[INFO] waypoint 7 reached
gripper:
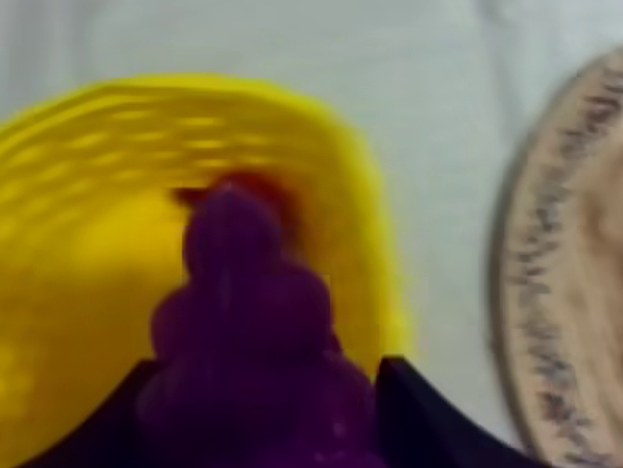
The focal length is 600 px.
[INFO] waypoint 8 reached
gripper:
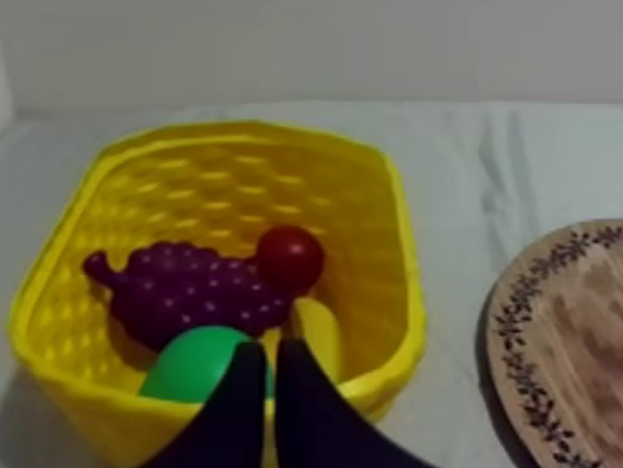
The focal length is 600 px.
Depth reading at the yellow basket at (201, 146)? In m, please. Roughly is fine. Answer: About 0.40 metres.
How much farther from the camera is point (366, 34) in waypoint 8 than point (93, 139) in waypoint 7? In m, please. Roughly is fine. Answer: 0.38 metres.
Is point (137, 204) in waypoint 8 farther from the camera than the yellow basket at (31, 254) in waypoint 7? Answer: Yes.
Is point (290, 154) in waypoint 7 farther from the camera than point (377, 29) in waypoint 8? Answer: No.
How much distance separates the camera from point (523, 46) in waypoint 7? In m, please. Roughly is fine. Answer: About 0.33 metres.
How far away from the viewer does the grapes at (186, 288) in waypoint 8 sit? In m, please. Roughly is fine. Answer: About 0.35 metres.
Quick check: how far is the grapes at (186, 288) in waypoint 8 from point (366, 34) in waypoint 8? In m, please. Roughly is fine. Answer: About 0.40 metres.
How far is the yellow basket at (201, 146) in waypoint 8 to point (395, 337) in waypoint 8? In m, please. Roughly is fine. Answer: About 0.20 metres.
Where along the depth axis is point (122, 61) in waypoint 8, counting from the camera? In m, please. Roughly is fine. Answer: About 0.65 metres.
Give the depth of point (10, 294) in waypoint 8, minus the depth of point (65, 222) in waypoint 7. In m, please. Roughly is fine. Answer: 0.14 metres.
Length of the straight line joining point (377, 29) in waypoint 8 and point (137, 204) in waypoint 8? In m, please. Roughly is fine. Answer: About 0.37 metres.
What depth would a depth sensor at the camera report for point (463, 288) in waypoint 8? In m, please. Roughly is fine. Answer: About 0.42 metres.
